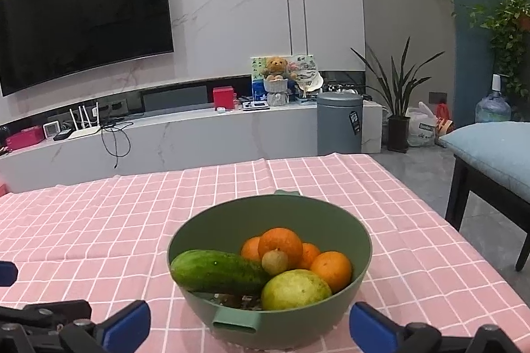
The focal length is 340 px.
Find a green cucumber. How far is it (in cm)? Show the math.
Pixel: (218, 270)
Opposite edges: (218, 293), (220, 250)
Apparent size = √((220 - 218)² + (293 - 250)²) = 43 px
Actual size ≈ 3.5 cm
Depth = focal length × actual size / apparent size = 340 × 3.5 / 43 = 27.7 cm
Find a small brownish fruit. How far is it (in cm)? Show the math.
Pixel: (274, 262)
Opposite edges: (263, 268), (287, 256)
Apparent size = √((287 - 263)² + (268 - 256)²) = 27 px
Actual size ≈ 2.6 cm
Depth = focal length × actual size / apparent size = 340 × 2.6 / 27 = 32.7 cm
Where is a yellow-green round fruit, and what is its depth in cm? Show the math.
Pixel: (296, 290)
Opposite edges: (261, 296), (326, 283)
Apparent size = √((326 - 261)² + (296 - 283)²) = 66 px
Actual size ≈ 6.0 cm
Depth = focal length × actual size / apparent size = 340 × 6.0 / 66 = 30.9 cm
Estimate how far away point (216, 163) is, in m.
1.89
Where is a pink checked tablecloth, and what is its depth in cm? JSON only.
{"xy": [77, 228], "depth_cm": 54.1}
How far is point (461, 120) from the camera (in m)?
2.11
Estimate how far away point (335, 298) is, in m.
0.24
